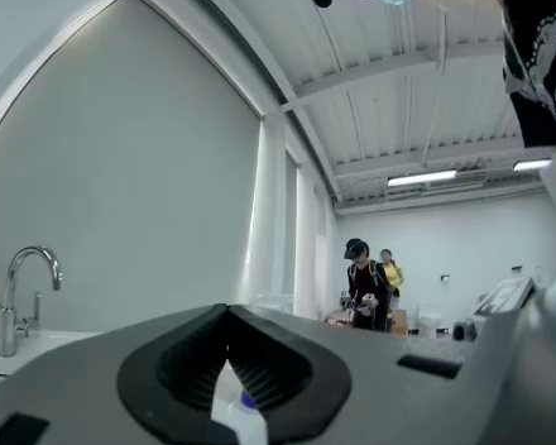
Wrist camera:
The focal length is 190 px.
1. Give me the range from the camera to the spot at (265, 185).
1540 mm
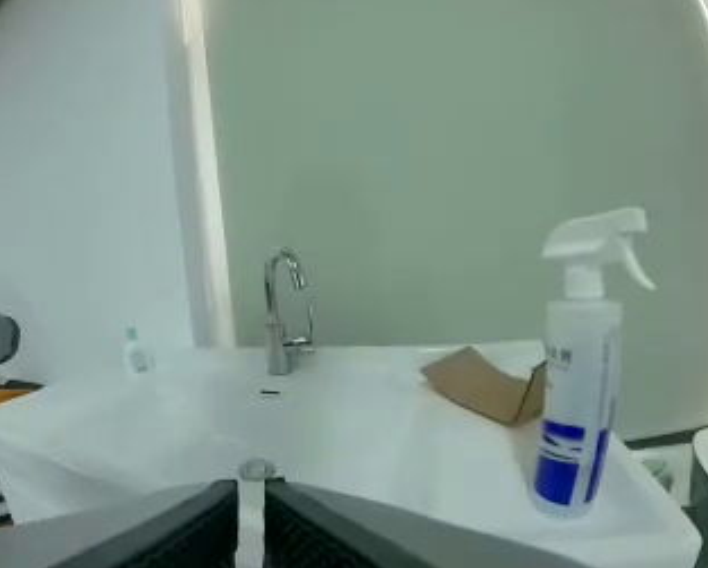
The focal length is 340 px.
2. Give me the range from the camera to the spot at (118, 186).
806 mm
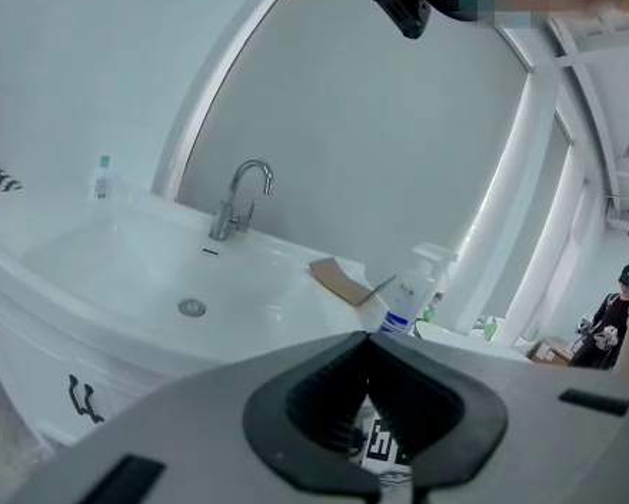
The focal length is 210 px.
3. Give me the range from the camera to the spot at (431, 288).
381 mm
